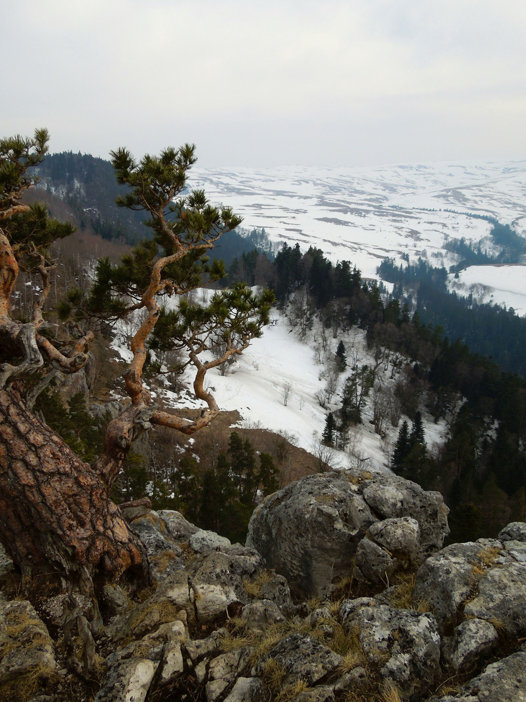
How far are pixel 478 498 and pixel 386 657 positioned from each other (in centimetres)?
4406

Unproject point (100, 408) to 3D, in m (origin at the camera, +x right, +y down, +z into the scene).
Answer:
(-13.89, 4.91, 32.09)

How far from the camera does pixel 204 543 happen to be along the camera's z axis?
8.47 m

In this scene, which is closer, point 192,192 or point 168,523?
point 192,192

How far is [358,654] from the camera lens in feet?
13.2

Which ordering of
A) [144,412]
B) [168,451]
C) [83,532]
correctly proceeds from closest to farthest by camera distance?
1. [83,532]
2. [144,412]
3. [168,451]

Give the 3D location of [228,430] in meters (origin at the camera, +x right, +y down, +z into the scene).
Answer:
(-3.94, 9.06, 43.37)

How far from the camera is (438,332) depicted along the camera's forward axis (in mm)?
75407

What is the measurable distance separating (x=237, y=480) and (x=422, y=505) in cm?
2527

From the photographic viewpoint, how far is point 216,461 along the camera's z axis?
38433mm

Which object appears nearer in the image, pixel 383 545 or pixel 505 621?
pixel 505 621

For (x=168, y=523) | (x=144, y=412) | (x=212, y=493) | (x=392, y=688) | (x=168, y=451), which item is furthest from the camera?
(x=168, y=451)

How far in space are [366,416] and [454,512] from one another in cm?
2837

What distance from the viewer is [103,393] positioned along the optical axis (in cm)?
3970

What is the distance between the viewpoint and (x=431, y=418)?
6810cm

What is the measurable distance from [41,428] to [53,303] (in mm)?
46686

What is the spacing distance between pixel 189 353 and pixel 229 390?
4238 centimetres

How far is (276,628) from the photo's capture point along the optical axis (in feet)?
16.0

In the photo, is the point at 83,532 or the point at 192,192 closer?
the point at 83,532

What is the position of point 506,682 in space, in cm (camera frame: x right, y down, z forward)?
(204, 277, 327)

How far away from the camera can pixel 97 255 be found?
233 ft

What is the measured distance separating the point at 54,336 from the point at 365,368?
64.0 meters

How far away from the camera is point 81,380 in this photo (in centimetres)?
3311
